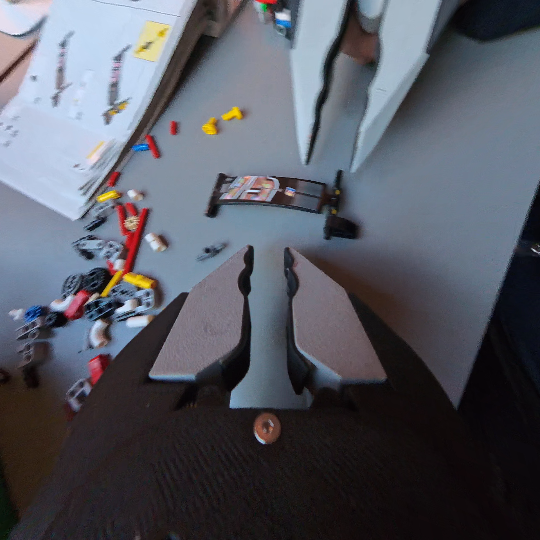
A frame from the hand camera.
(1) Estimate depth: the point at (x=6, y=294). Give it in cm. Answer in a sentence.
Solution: Measured from the camera, the point at (x=6, y=294) is 19.9 centimeters away.
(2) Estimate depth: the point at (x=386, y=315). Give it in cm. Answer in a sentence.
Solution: Measured from the camera, the point at (x=386, y=315) is 14.6 centimeters away.
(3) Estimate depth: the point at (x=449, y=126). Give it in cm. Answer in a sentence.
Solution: Measured from the camera, the point at (x=449, y=126) is 17.7 centimeters away.
